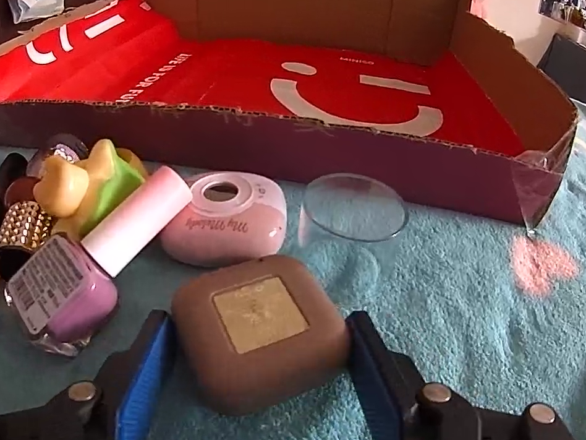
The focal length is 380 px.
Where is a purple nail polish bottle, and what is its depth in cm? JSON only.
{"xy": [84, 270], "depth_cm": 11.0}
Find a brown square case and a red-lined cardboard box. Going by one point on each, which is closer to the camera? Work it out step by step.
Brown square case: at (258, 340), depth ≈ 10.1 cm
Red-lined cardboard box: at (232, 133), depth ≈ 16.8 cm
Compare the depths: 10.1 < 16.8
Answer: brown square case
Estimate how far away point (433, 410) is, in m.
0.069
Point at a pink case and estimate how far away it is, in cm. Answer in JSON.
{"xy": [222, 227], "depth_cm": 13.5}
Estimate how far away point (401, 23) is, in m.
0.330
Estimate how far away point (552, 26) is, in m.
1.008
